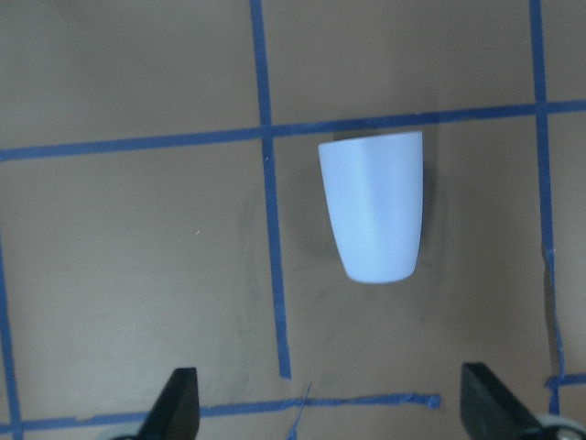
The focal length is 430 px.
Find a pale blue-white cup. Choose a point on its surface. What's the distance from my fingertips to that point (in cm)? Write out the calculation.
Where the fingertips would meet: at (326, 374), depth ≈ 16.0 cm
Pale blue-white cup: at (373, 173), depth ≈ 29.7 cm
Forward = object depth - fingertip depth = 29.7 - 16.0 = 13.7 cm
Right of the fingertips ≈ 4.3 cm
Down from the fingertips ≈ -9.1 cm
Straight-line distance = √(forward² + right² + down²) = √(13.7² + 4.3² + (-9.1)²) = 17.0 cm
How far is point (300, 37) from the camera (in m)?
0.359
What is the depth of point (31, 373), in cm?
37.7
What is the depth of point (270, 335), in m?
0.377
